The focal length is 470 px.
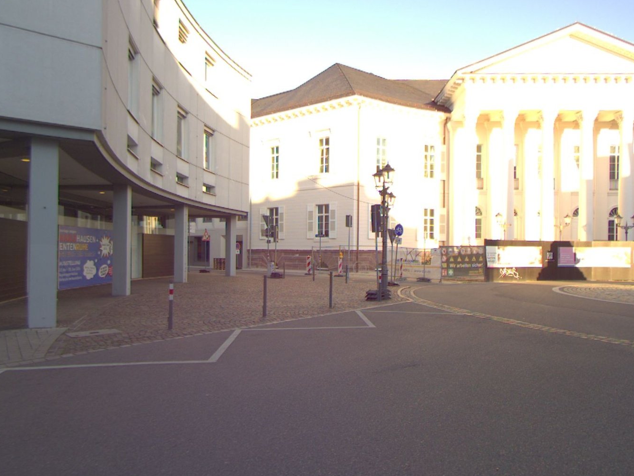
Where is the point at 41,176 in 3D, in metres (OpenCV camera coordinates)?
(-5.27, -1.12, 8.77)

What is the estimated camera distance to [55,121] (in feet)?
28.1

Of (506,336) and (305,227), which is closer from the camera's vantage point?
(506,336)

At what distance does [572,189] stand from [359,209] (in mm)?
18713

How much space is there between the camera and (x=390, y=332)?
8.45 meters

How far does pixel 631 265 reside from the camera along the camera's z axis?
105 feet

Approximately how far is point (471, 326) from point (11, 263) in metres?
12.4

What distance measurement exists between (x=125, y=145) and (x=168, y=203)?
7.29m

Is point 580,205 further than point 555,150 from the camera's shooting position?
No

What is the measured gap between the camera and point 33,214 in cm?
865

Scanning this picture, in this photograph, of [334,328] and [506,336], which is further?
[334,328]

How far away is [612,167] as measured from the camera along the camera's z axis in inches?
1597

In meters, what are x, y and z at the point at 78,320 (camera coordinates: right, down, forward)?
(-4.91, 1.63, 9.38)

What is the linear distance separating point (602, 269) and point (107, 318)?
32.6 m

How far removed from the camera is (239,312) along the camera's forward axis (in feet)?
35.9

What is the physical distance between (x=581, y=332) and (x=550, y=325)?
2.92 ft

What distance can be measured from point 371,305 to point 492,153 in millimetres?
31835

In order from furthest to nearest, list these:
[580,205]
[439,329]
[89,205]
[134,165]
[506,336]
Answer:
[580,205] → [89,205] → [134,165] → [439,329] → [506,336]

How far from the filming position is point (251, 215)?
1678 inches

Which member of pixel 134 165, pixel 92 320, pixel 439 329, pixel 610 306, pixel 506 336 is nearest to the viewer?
pixel 506 336

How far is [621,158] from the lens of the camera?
36.7 metres

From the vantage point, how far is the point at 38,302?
341 inches

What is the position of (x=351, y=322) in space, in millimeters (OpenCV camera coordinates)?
(693, 1678, 9562)
